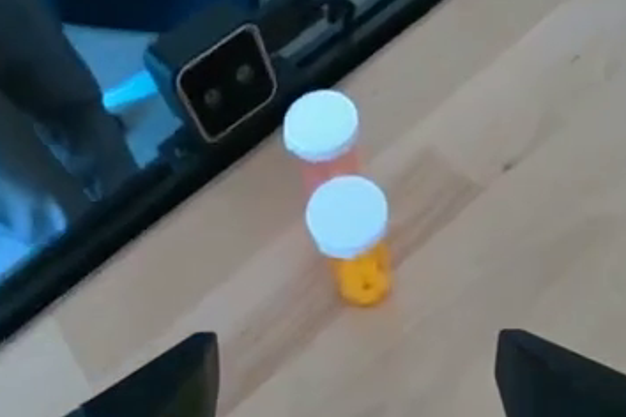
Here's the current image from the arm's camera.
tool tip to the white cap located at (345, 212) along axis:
8.4 cm
